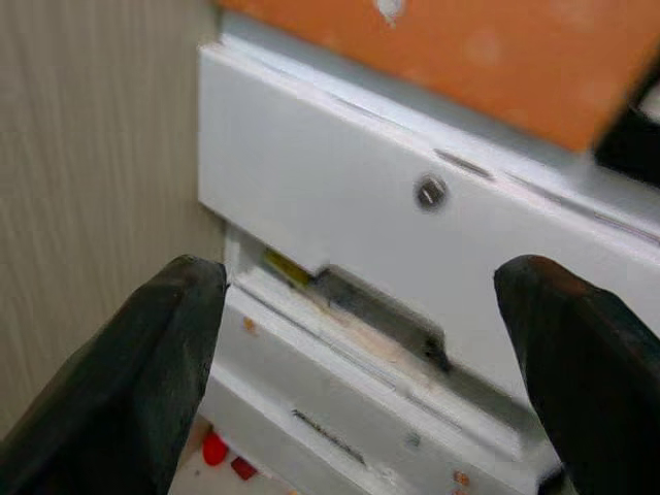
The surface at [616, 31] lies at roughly 0.186 m from the camera.
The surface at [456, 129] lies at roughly 0.251 m from the camera.
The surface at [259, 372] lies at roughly 0.542 m from the camera.
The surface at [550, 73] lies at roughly 0.208 m from the camera.
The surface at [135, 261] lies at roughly 0.354 m from the camera.
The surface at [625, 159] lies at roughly 0.213 m from the camera.
